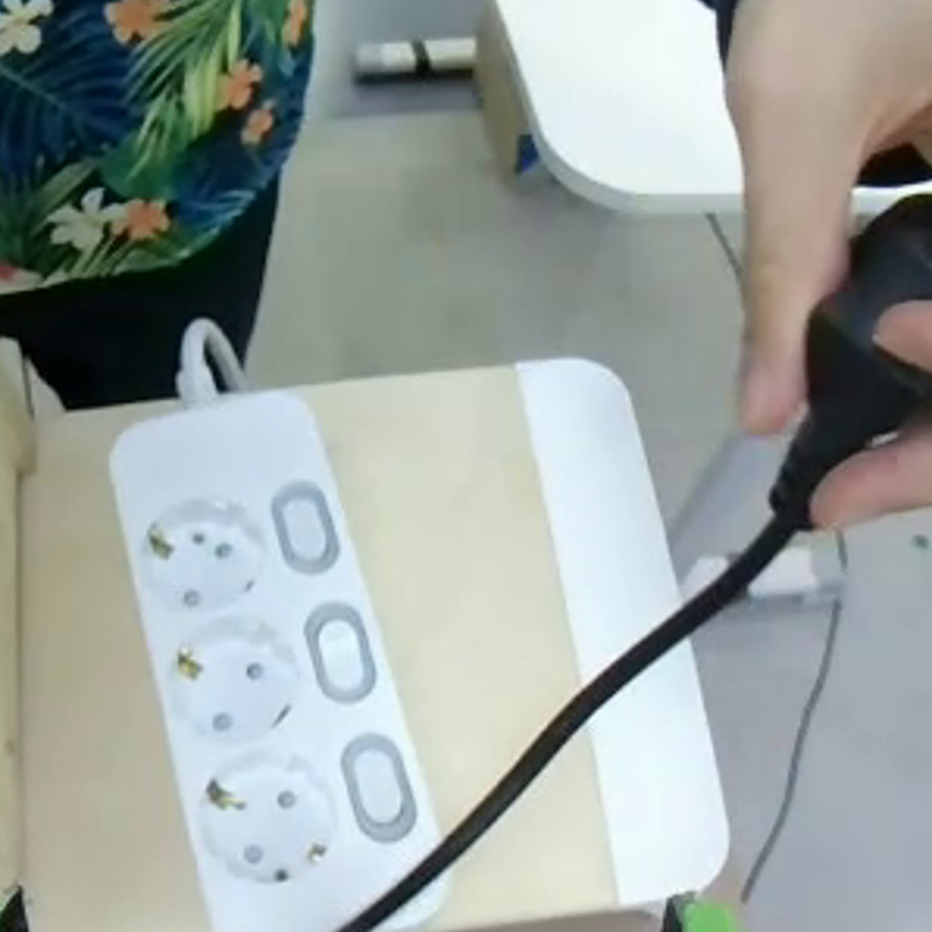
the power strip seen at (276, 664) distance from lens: 13.1 inches
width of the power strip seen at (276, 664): 2.7 inches
